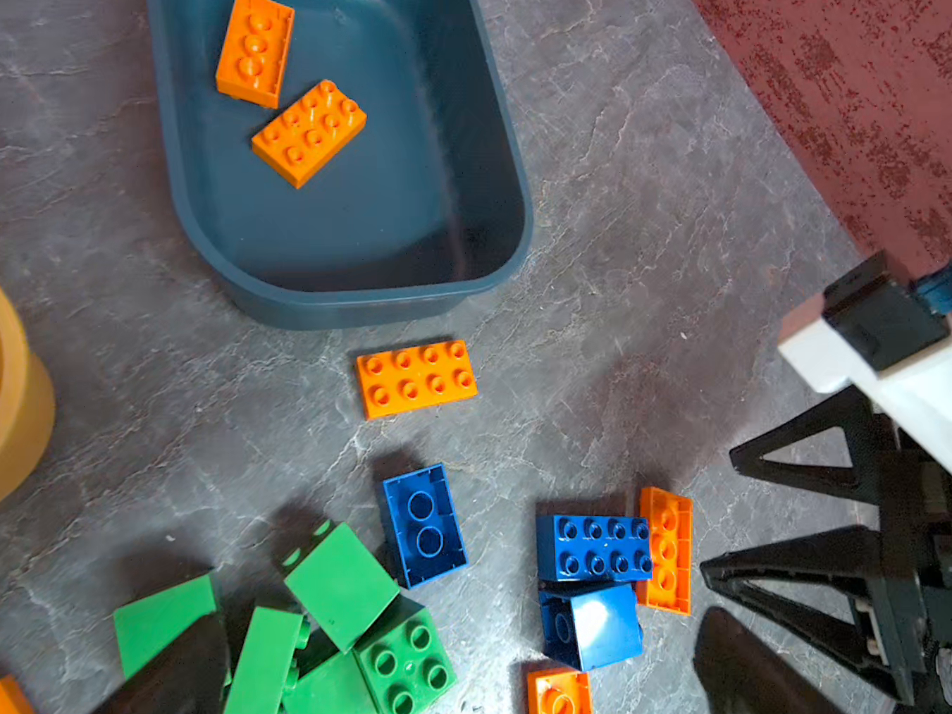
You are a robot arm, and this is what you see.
Pushing the blue lego @ (591,629) in a straight line until it touches the orange brick @ (408,379): which way does the blue lego @ (591,629) travel in the camera's view, right or left?
=> Left
Turn this picture upside down. Is the orange brick @ (408,379) then on the left or right of the blue lego @ (591,629)?
=> Right
